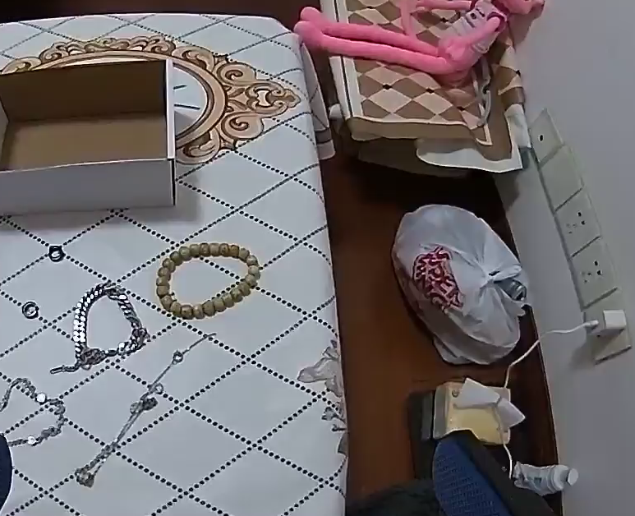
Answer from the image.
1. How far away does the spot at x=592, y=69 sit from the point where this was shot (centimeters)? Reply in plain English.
Looking through the camera, the spot at x=592, y=69 is about 70.5 centimeters away.
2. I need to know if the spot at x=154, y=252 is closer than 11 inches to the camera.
No
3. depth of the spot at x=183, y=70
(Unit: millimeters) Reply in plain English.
In this image, the depth of the spot at x=183, y=70 is roughly 511 millimeters.
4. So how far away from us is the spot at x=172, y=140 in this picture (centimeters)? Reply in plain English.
Relative to the camera, the spot at x=172, y=140 sits at a depth of 38.0 centimeters.
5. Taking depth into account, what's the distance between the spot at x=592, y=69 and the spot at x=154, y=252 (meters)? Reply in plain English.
The spot at x=592, y=69 and the spot at x=154, y=252 are 0.734 meters apart.
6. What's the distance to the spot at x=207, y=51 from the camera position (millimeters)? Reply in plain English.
From the lens, the spot at x=207, y=51 is about 532 millimeters away.
